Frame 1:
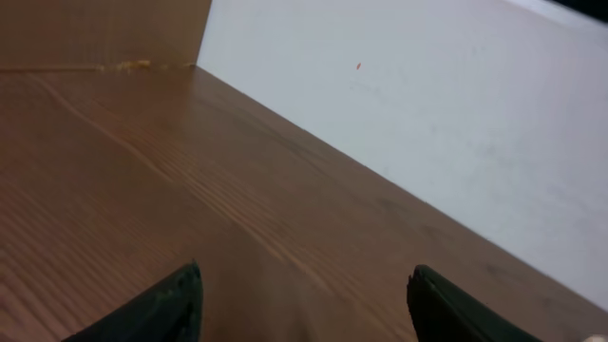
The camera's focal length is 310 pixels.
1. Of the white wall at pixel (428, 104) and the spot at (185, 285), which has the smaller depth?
spot at (185, 285)
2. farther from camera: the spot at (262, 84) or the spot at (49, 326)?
spot at (262, 84)
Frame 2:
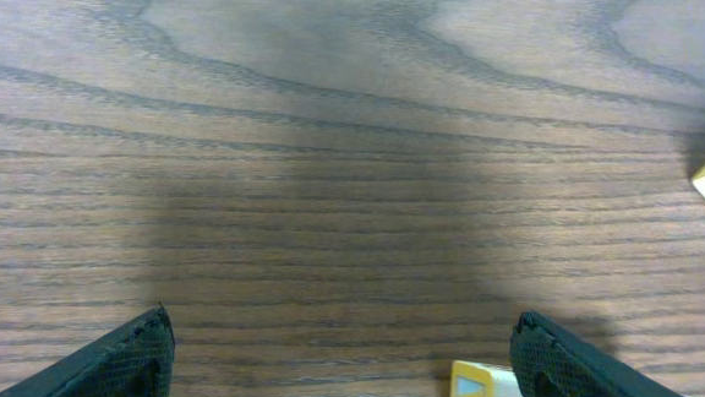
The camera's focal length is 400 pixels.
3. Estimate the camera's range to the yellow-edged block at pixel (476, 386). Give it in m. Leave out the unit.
0.115
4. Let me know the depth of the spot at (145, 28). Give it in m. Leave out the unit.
0.154
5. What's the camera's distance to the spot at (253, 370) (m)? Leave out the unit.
0.126
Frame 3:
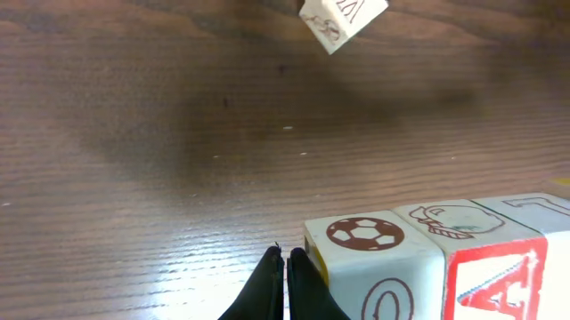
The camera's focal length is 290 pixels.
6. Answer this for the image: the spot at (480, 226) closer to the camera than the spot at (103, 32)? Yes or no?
yes
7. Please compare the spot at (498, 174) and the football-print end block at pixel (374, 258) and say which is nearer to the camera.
football-print end block at pixel (374, 258)
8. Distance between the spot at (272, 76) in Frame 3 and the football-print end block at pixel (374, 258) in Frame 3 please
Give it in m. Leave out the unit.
0.122
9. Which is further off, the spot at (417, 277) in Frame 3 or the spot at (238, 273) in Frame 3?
spot at (238, 273) in Frame 3
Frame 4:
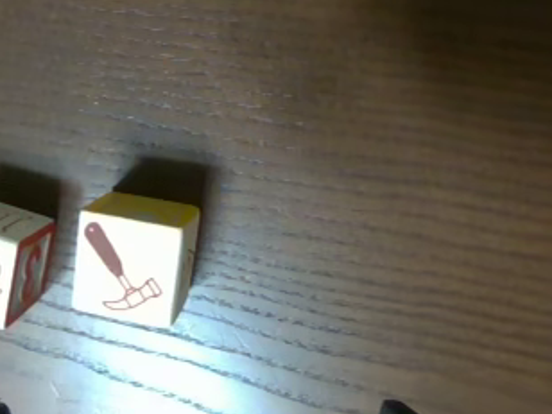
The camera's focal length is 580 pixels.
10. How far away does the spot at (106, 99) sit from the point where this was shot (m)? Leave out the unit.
0.178
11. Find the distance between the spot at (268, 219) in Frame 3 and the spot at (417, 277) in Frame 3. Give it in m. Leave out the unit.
0.102
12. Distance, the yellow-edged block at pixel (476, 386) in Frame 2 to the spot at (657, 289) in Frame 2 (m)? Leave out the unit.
0.088
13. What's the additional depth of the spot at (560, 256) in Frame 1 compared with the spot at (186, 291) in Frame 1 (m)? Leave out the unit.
0.477
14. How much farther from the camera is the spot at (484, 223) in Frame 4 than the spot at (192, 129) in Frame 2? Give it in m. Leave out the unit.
0.038
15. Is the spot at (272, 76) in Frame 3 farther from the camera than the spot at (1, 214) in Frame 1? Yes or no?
no
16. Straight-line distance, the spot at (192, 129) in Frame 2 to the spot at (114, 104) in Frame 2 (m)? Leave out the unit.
0.031
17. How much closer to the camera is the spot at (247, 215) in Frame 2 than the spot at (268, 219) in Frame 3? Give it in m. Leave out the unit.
0.029
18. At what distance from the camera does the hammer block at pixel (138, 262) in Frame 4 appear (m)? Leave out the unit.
0.158
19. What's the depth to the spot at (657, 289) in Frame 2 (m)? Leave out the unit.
0.150
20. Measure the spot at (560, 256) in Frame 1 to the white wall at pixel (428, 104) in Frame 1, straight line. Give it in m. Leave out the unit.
0.369
